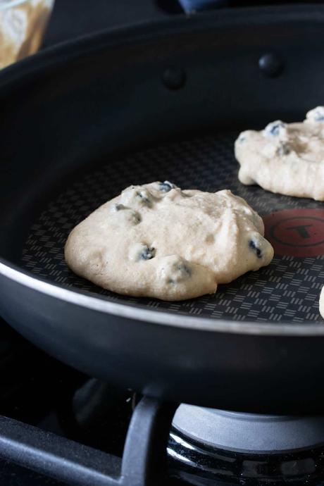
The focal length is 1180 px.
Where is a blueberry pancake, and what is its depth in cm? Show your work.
Location: (167, 241)
Edges: (65, 248), (266, 240)
Size in pixels = sqrt((266 - 65)^2 + (248 - 240)^2) = 201 px
Physical size: about 10.0 cm
Distance from the camera = focal length * physical size / size in pixels = 1180 * 10.0 / 201 = 58.7 cm
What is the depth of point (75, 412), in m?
0.60
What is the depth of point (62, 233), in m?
0.63
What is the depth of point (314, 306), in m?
0.56
